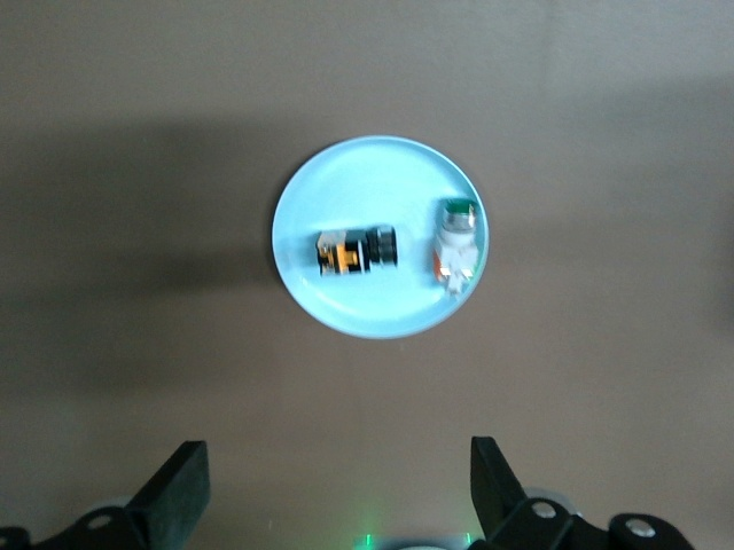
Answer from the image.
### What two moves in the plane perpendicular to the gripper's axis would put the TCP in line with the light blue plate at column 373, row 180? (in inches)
0.5in to the right, 5.0in up

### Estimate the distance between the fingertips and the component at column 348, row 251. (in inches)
around 8.7in

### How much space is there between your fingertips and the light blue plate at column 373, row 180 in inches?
around 10.0in

